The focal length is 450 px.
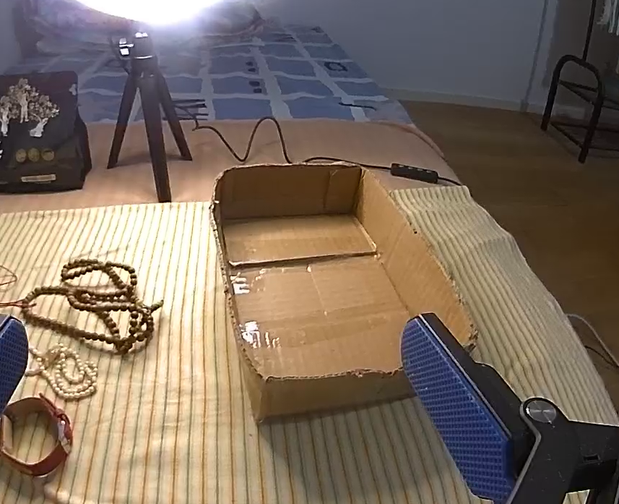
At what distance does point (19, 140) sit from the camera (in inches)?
17.84

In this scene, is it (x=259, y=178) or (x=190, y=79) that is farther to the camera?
(x=190, y=79)

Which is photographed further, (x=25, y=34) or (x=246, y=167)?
(x=25, y=34)

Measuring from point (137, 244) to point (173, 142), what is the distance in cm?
26.1

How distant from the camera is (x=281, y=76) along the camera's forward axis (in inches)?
38.89

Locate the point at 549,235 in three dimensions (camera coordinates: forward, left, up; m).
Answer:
(1.175, -0.711, 0.023)

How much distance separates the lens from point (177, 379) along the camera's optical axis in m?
0.32

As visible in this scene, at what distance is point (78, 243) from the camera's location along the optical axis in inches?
16.48

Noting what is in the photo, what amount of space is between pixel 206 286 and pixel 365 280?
150 mm

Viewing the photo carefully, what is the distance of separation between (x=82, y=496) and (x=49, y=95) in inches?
17.86

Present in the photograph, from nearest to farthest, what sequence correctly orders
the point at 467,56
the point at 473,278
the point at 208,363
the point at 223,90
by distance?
the point at 208,363, the point at 473,278, the point at 223,90, the point at 467,56

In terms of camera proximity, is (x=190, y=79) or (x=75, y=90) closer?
(x=75, y=90)

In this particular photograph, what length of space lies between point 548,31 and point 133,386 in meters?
2.29

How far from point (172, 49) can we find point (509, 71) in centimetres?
160.4

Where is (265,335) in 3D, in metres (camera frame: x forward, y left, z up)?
(0.361, 0.034, -0.068)

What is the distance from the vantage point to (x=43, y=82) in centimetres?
44.3

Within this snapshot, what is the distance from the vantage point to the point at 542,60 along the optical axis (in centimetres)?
186.3

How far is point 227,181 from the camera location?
452 mm

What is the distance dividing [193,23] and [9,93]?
2.700 feet

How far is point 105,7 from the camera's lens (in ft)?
1.27

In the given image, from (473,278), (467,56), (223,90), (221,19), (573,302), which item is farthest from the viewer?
(467,56)

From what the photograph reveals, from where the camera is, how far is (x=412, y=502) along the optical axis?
266 millimetres

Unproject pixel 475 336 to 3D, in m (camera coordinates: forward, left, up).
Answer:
(0.308, -0.123, -0.064)
